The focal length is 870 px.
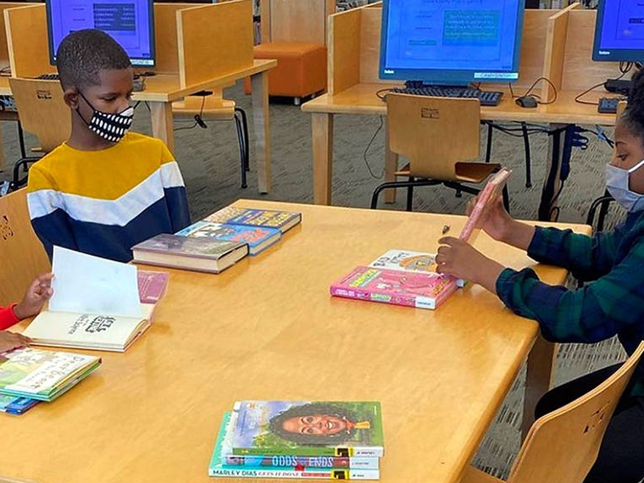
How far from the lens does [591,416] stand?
3.55ft

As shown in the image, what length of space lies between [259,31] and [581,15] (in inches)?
169

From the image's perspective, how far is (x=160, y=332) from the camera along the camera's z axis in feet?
4.59

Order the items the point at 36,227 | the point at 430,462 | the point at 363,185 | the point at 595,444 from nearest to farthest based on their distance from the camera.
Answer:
1. the point at 430,462
2. the point at 595,444
3. the point at 36,227
4. the point at 363,185

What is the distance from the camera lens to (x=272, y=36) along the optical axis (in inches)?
267

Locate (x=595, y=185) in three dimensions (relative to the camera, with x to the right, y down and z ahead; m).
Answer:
(1.41, -0.29, 4.63)

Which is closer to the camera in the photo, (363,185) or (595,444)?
(595,444)

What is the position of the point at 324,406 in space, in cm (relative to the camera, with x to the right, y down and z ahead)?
(0, 21, 112)

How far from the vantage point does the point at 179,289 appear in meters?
1.58

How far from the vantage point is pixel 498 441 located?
91.7 inches

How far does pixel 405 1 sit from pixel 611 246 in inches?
81.3

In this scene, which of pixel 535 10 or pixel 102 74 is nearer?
pixel 102 74

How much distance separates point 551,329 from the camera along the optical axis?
1446mm

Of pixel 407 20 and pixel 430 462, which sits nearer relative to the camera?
pixel 430 462

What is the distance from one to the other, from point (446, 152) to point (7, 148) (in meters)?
3.40

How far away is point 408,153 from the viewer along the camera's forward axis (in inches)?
128

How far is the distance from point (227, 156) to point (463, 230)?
12.5 ft

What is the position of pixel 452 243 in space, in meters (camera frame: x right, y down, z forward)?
(0.23, 0.00, 1.57)

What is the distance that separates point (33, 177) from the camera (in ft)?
6.23

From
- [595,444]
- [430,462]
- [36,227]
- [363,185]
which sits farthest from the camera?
[363,185]

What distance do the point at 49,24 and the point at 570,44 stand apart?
231cm

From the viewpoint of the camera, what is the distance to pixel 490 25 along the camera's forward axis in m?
3.47

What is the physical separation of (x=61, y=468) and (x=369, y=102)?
2.61 meters
